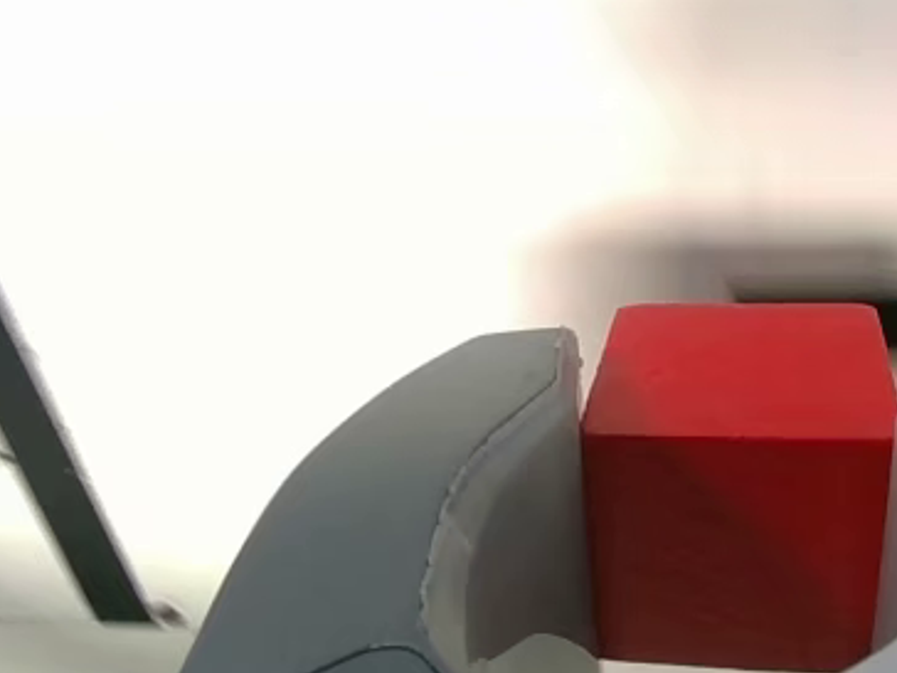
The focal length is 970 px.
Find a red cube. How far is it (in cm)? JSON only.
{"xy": [765, 464], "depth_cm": 11.2}
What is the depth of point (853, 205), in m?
0.19
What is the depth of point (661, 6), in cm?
17.5
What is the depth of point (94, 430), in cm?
24.6
